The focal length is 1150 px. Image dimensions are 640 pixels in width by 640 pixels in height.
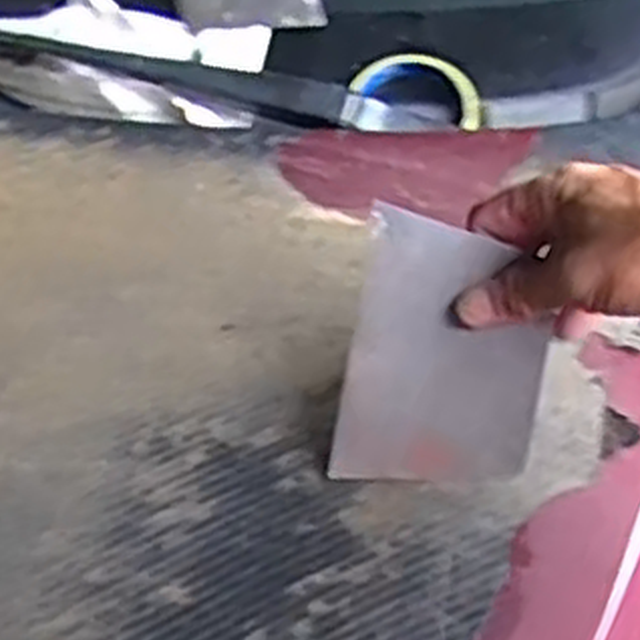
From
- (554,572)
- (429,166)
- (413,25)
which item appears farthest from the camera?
(413,25)

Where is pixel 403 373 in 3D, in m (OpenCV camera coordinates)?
(0.042, 0.027, 0.603)

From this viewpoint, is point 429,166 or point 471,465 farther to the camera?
point 429,166

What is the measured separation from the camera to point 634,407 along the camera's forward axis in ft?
2.087

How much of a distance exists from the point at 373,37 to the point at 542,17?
120 millimetres

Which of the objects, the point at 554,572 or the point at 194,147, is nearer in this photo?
the point at 554,572

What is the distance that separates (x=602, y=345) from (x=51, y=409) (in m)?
0.310

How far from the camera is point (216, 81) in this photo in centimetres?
79.9

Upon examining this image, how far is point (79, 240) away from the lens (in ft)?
2.345

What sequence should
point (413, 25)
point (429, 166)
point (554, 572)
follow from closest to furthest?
point (554, 572) → point (429, 166) → point (413, 25)

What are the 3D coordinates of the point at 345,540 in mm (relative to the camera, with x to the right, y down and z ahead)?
(12, 113, 597)

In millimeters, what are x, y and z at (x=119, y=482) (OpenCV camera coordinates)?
(-109, 88, 620)

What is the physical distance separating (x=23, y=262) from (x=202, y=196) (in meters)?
0.122

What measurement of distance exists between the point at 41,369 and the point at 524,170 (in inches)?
12.84

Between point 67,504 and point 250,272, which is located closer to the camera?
point 67,504

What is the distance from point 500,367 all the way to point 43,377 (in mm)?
258

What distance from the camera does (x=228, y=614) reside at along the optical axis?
22.79 inches

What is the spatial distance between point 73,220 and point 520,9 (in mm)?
362

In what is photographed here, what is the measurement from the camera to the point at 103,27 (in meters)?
0.840

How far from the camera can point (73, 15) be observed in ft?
2.793

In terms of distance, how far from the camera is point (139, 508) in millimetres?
612

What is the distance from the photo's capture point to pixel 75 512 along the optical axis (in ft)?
2.001

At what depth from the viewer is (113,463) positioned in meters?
0.626
